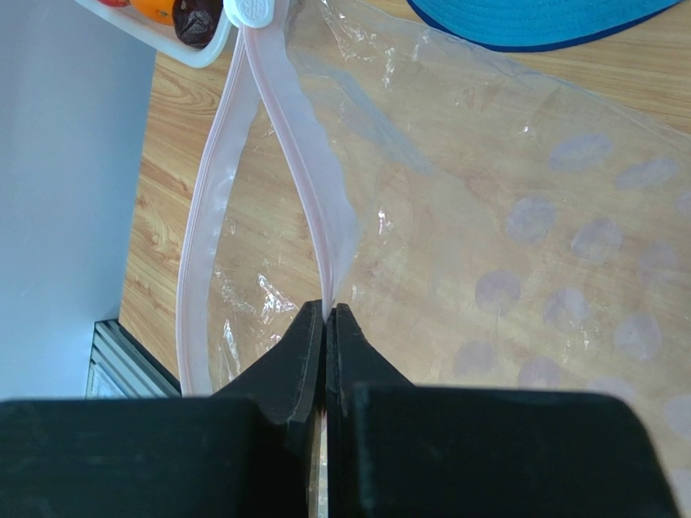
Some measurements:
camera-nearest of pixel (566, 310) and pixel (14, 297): Pixel (566, 310)
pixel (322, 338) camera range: 11.0 cm
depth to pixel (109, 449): 3.1 cm
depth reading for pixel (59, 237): 64.7 cm
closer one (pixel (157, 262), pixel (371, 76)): Pixel (371, 76)
